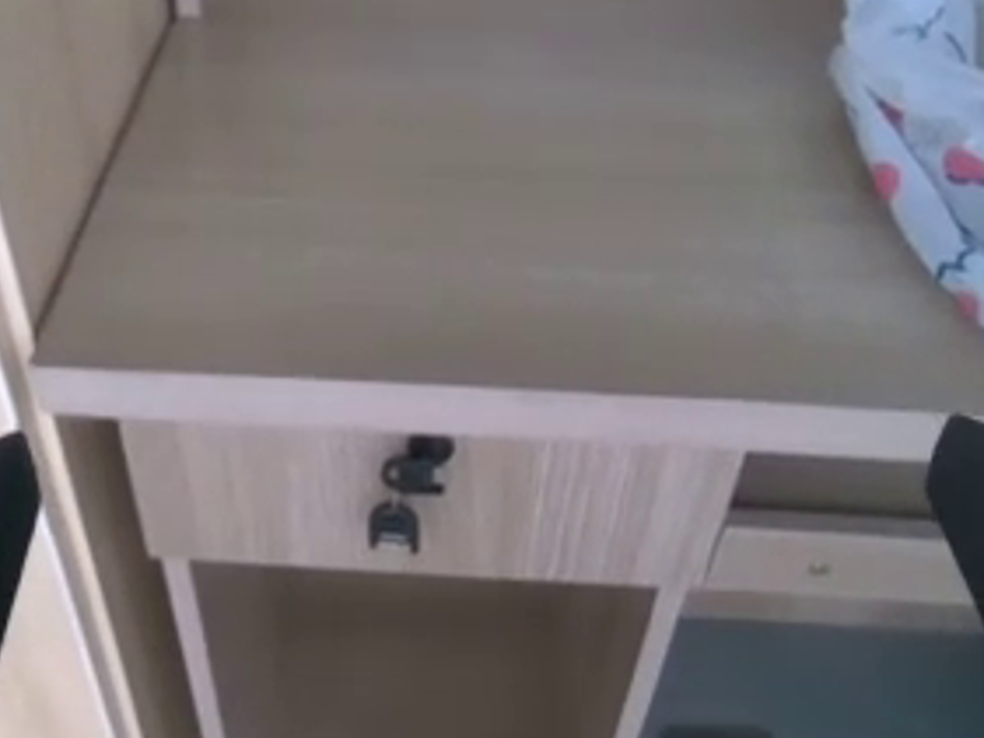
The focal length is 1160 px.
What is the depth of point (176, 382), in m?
0.499
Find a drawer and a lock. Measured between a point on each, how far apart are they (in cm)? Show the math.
Drawer: at (257, 494), depth ≈ 56.2 cm
Lock: at (390, 515), depth ≈ 54.3 cm
Difference in the image plane ≈ 6.5 cm
Depth difference = 56.2 - 54.3 = 1.9 cm
Straight-line distance = sqrt(difference in the image plane^2 + depth difference^2) = sqrt(6.5^2 + 1.9^2) = 6.8 cm
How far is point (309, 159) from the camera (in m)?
0.601
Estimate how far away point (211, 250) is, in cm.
55.1
